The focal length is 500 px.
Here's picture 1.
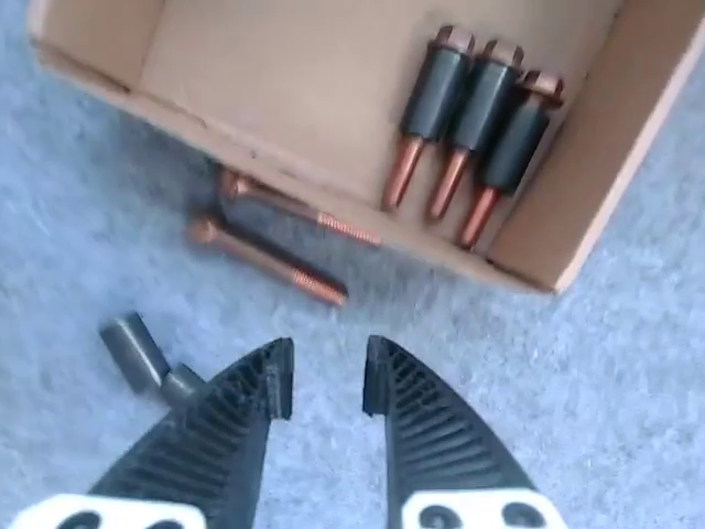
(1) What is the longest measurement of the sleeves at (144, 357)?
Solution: 0.037 metres
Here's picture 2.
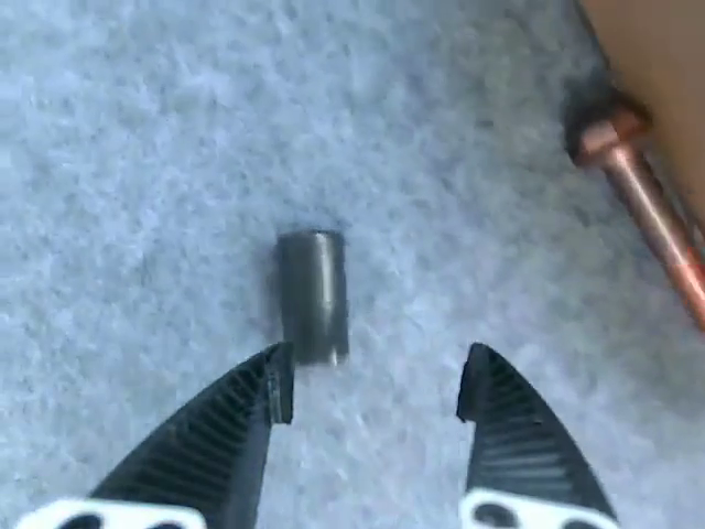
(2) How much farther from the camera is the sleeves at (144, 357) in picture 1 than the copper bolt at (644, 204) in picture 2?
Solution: 0.086 metres
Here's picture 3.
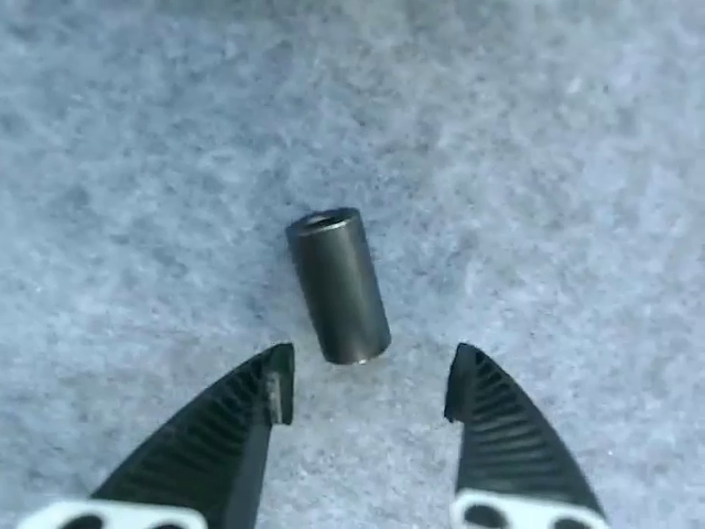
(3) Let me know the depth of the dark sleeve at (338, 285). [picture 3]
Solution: 0.117 metres
